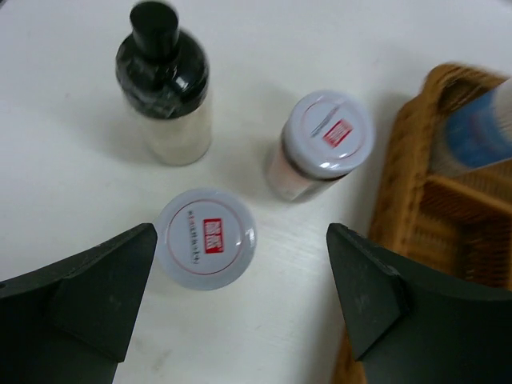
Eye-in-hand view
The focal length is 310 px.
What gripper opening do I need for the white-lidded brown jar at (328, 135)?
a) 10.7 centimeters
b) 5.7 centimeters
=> b
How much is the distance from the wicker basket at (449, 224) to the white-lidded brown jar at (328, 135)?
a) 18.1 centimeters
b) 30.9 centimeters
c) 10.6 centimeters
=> a
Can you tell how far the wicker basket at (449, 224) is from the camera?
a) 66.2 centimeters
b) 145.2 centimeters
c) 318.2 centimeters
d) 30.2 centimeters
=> d
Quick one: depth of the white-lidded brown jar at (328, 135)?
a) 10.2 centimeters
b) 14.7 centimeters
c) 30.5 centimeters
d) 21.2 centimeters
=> d
